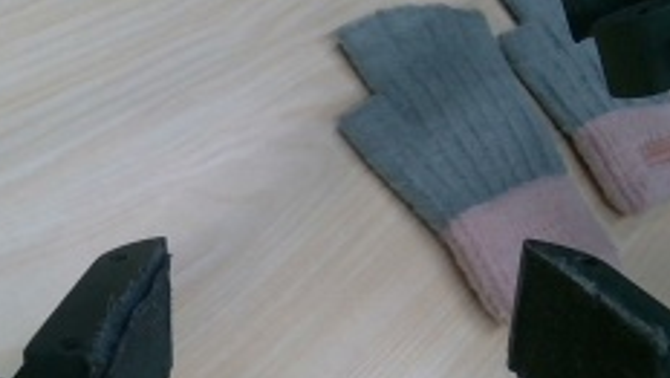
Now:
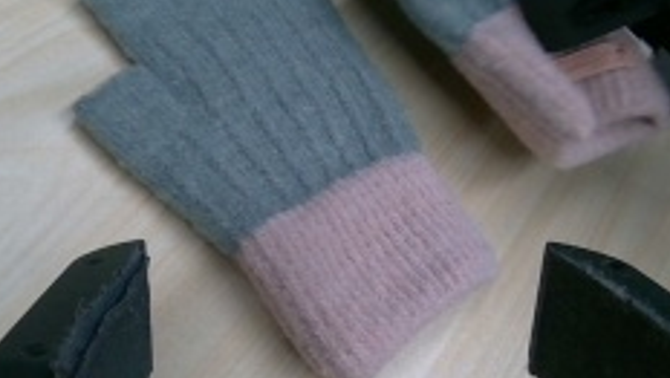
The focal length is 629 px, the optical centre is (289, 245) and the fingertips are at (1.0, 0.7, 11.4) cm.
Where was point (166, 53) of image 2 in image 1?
[396, 88]
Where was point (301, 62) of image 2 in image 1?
[485, 102]
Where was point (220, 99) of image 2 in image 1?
[433, 123]
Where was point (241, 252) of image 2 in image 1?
[449, 228]
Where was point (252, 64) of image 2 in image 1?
[453, 101]
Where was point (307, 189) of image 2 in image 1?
[491, 191]
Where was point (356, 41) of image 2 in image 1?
[522, 92]
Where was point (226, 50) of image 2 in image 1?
[436, 89]
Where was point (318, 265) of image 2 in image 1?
[501, 243]
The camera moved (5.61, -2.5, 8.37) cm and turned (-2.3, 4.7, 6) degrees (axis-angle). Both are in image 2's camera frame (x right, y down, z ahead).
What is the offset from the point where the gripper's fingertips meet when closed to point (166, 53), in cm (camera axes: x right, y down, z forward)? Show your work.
In image 1: (396, 88)
Lens distortion: small
With the camera's turn undone = (396, 88) rotated by (2.3, -4.7, -6) degrees = (326, 55)
Disparity in x = 326 - 166 = 160 px
Pixels from centre = 326 - 289 = 37 px
Depth = (focal length · move right - pixels from centre · move ahead) / disparity = (629 · 5.61 - 37 · 8.37) / 160 = (3528.69 - 309.69) / 160 = 3219 / 160 = 20.1 cm
Right of the camera = (x - centre x) · depth / focal length = (166 - 289) · 20.1 / 629 = -3.9 cm
Down from the camera = (y - centre y) · depth / focal length = (53 - 245) · 20.1 / 629 = -6.1 cm
From the fingertips = (right, down, depth) - fingertips = (-3.9, -6.1, 20.1) - (1.0, 0.7, 11.4) = (-4.9, -6.8, 8.7) cm
Would closing now pinch that exact spot? no
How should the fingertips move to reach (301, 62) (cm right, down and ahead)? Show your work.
In image 1: (485, 102)
Lens distortion: small
With the camera's turn undone = (485, 102) rotated by (2.3, -4.7, -6) degrees = (414, 62)
Disparity in x = 414 - 301 = 113 px
Pixels from centre = 414 - 289 = 125 px
Depth = (focal length · move right - pixels from centre · move ahead) / disparity = (629 · 5.61 - 125 · 8.37) / 113 = (3528.69 - 1046.25) / 113 = 2482.44 / 113 = 22.0 cm
Right of the camera = (x - centre x) · depth / focal length = (301 - 289) · 22.0 / 629 = 0.4 cm
Down from the camera = (y - centre y) · depth / focal length = (62 - 245) · 22.0 / 629 = -6.4 cm
From the fingertips = (right, down, depth) - fingertips = (0.4, -6.4, 22.0) - (1.0, 0.7, 11.4) = (-0.6, -7.1, 10.6) cm
Would closing now pinch that exact spot? no
